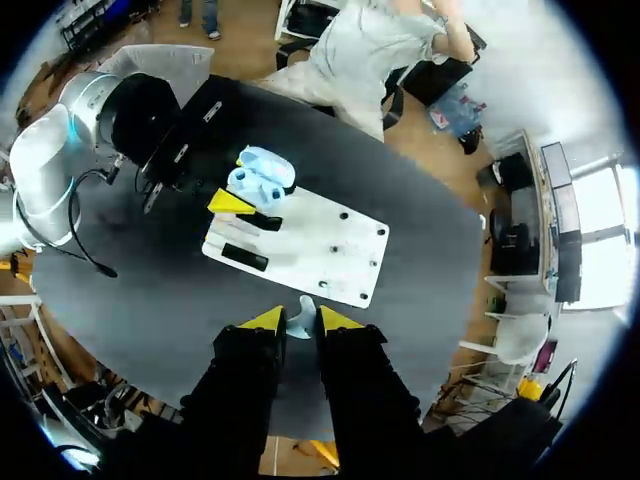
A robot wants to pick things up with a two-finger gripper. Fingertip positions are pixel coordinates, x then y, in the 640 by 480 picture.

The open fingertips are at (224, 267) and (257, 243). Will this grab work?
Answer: Yes

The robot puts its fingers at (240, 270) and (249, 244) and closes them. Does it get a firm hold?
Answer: Yes

